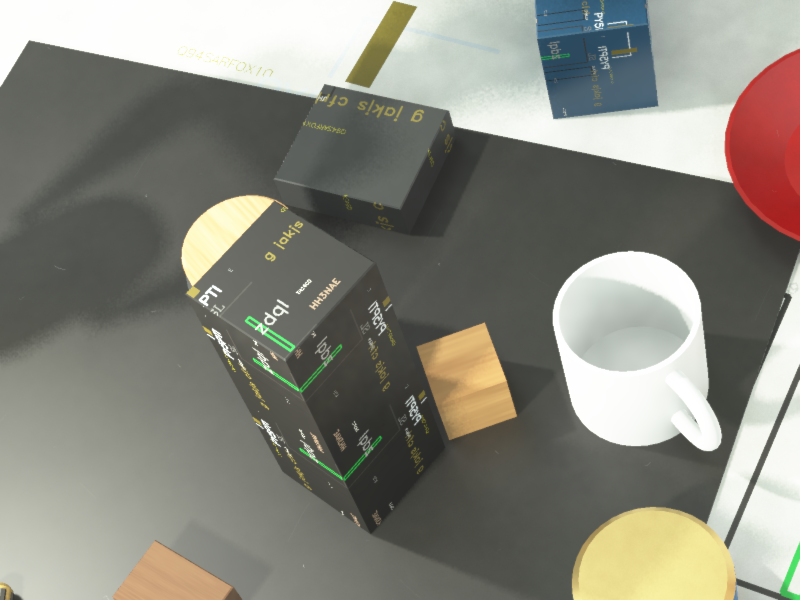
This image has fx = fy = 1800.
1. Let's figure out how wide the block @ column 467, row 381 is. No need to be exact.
Around 4 centimetres.
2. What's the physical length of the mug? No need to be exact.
Around 11 centimetres.
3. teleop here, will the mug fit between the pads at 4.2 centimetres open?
No.
